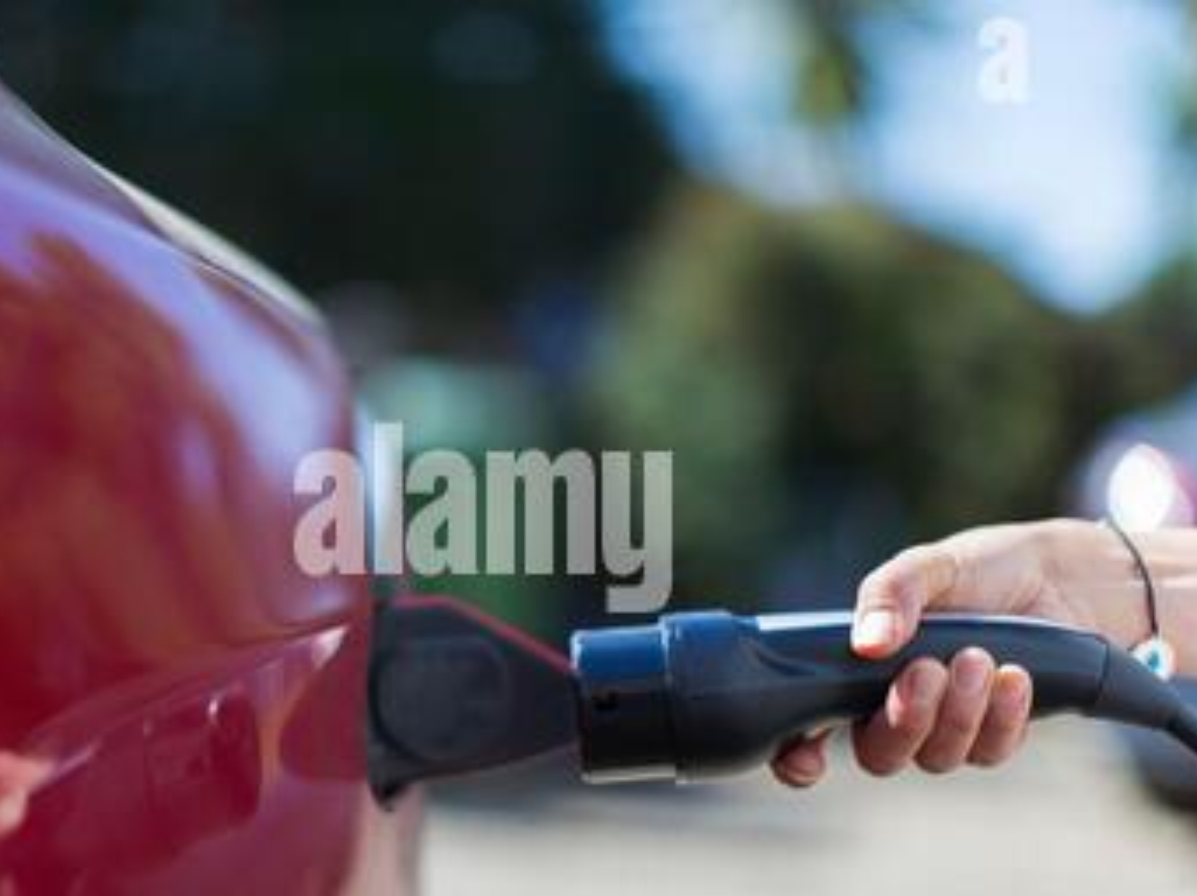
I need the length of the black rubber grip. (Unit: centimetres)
19.0

